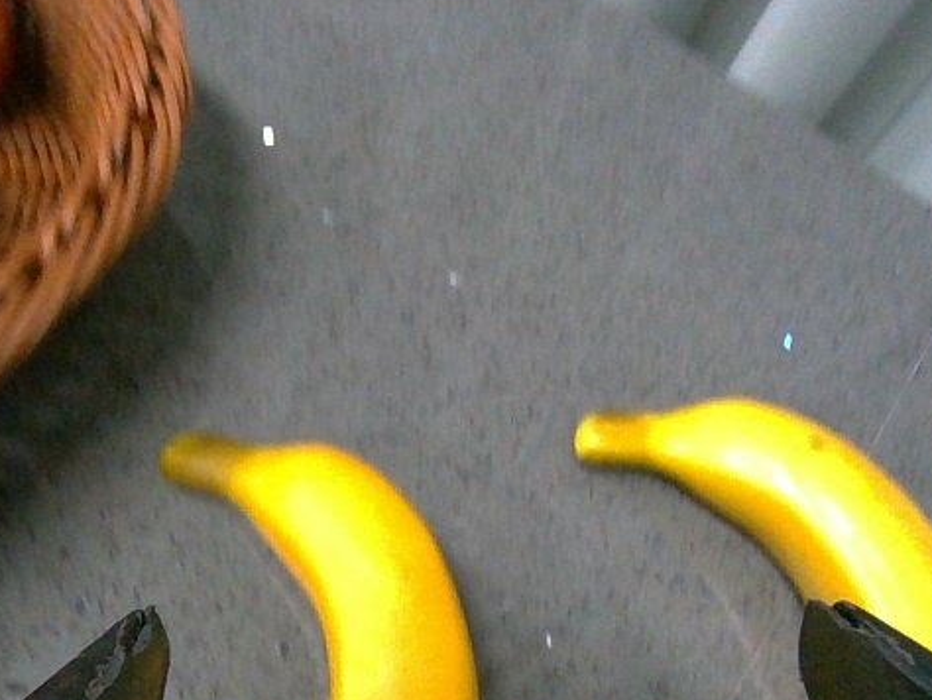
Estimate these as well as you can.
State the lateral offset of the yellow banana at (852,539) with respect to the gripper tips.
That's 5 inches right.

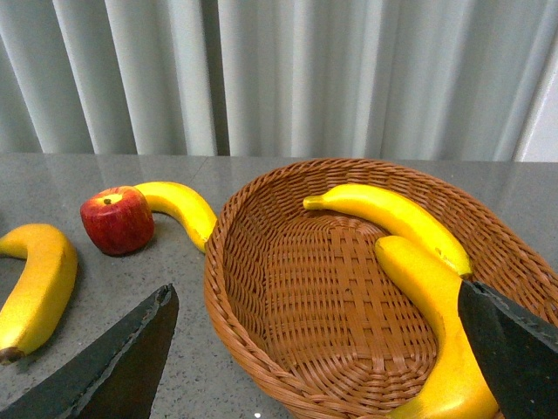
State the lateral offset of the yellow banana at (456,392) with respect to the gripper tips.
That's 3 inches right.

